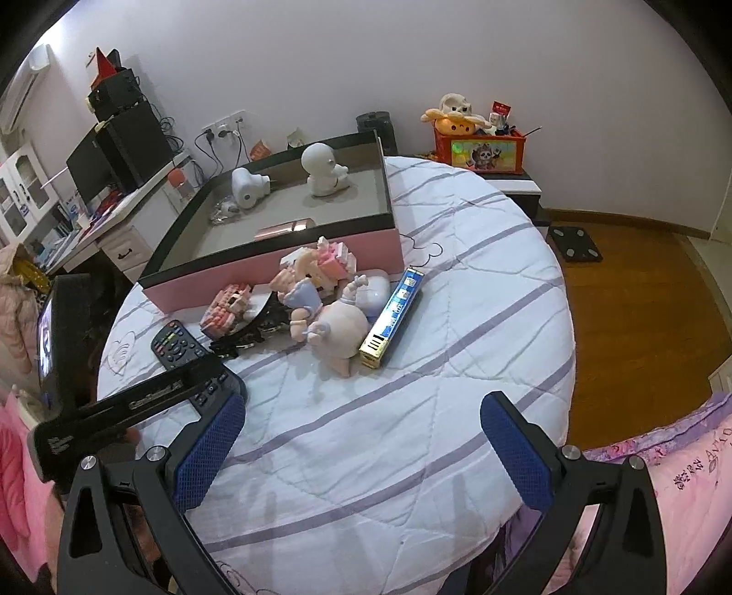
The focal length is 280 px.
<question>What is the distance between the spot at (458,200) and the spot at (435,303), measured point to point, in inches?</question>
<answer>5.8</answer>
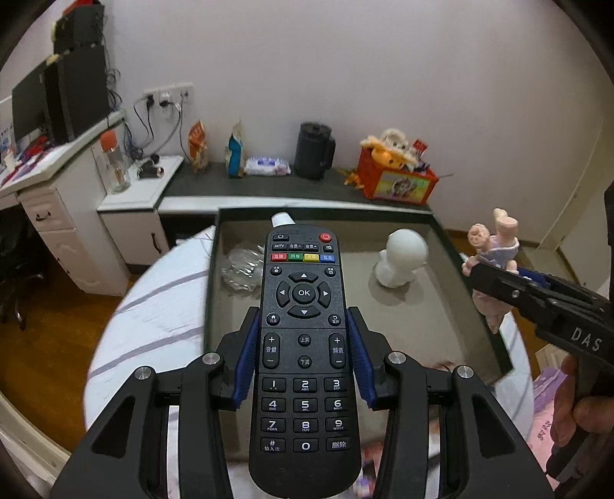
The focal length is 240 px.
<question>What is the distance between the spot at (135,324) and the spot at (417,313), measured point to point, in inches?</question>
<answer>12.2</answer>
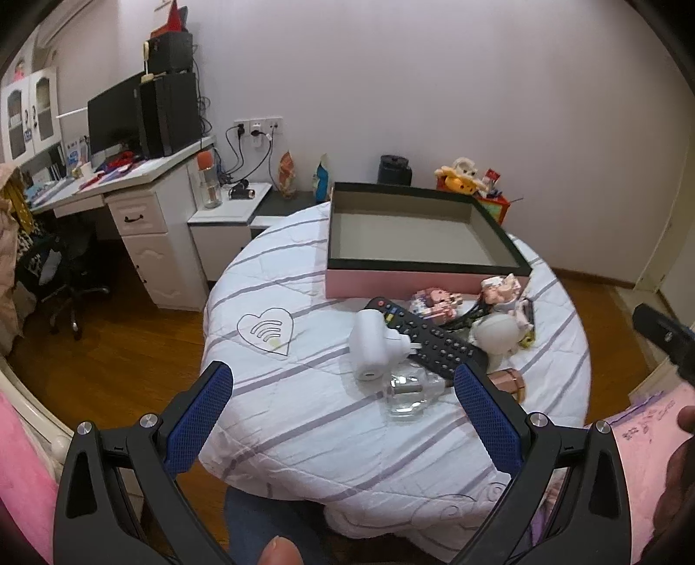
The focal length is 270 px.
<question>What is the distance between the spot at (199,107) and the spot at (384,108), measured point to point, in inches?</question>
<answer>35.7</answer>
